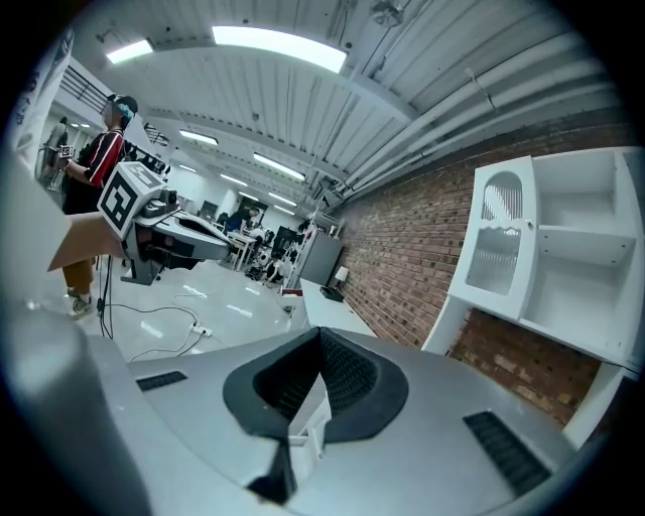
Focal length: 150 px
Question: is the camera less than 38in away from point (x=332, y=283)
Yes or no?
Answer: no

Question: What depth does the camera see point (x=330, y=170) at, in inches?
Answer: 104.3in

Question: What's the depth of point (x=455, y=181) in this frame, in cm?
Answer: 91.6cm

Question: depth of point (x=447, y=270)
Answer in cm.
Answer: 81.5cm

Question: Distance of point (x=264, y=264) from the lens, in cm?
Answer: 390.6cm

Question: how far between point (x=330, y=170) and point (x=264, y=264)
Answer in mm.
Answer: 2808mm

